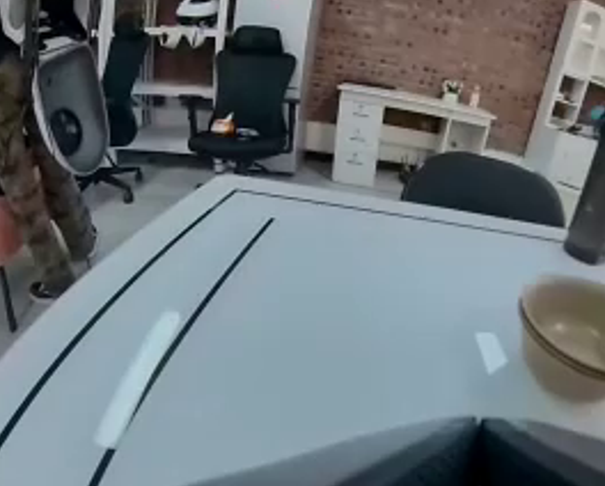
closest to cam between the surface at (434,138) and the surface at (168,340)?
=> The surface at (168,340)
Could you estimate how far the surface at (193,85) is from the camera? Answer in m.
=> 2.88 m
Checking: how far is the surface at (191,248) from my camera right now? Answer in m.
=> 0.38 m
What is the depth value of the surface at (457,289)? Answer in m.
=> 0.31 m
How far does the camera sit from the surface at (248,74)? Answer in m.
=> 2.20 m
How far into the scene is the surface at (411,88), counting from the camera? Answer in m.
=> 2.72 m
